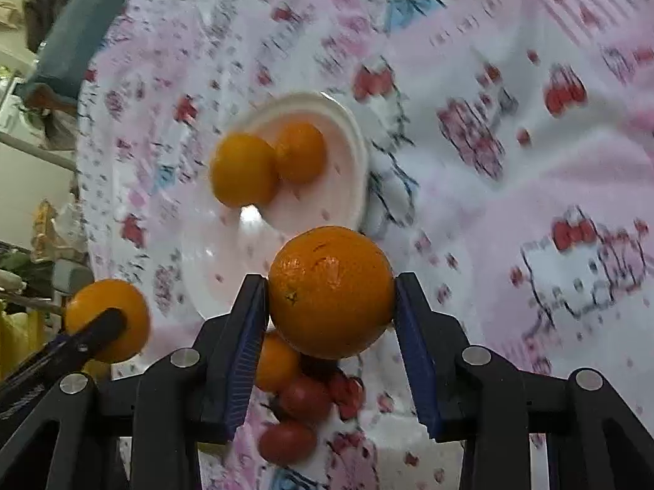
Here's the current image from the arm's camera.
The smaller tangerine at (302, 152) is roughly 3.7 cm across.
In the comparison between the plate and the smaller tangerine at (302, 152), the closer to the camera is the smaller tangerine.
